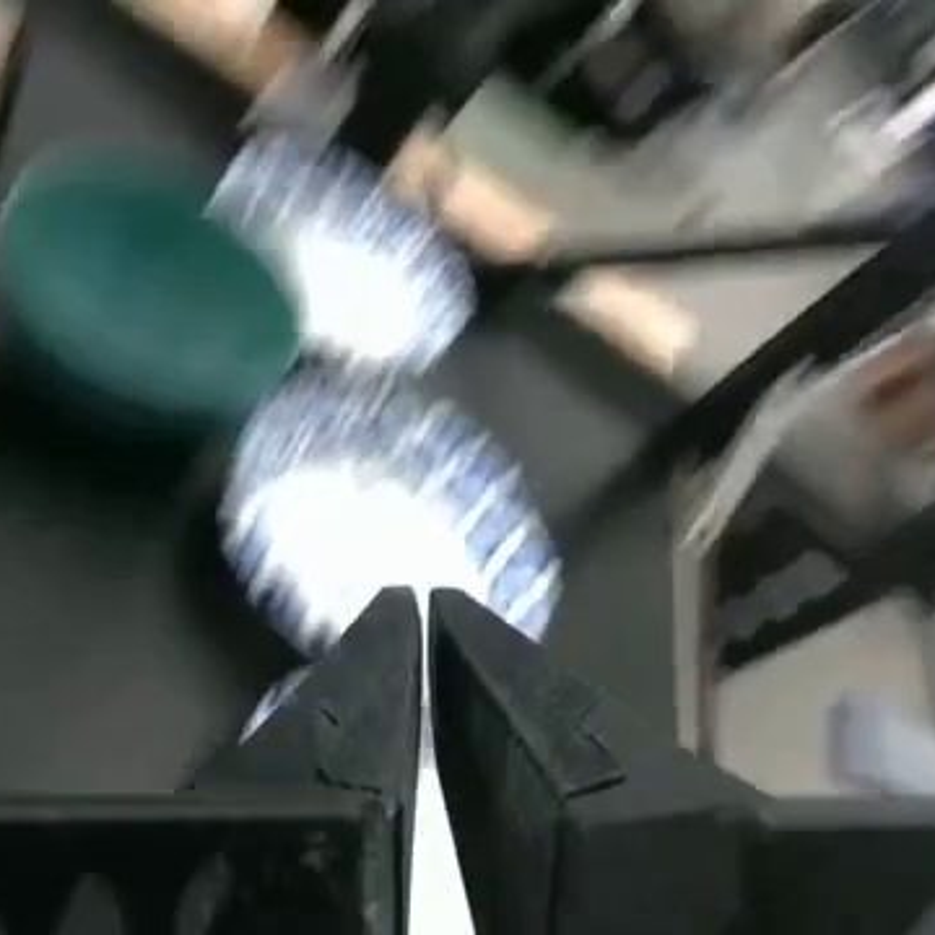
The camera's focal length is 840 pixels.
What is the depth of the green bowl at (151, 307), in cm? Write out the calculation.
Real span ≈ 14.1 cm
Edge pixels: (6, 292), (284, 292)
Span in pixels = 284 - 6 = 278 px
Distance = focal length × real span / span in pixels = 840 × 14.1 / 278 = 42.6 cm
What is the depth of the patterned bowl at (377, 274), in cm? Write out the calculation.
Real span ≈ 17.8 cm
Edge pixels: (231, 162), (444, 349)
Span in pixels = √((444 - 231)² + (349 - 162)²) = 283 px
Distance = focal length × real span / span in pixels = 840 × 17.8 / 283 = 52.8 cm
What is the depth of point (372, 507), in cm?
47.6
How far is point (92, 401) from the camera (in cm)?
38.7
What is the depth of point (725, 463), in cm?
66.0
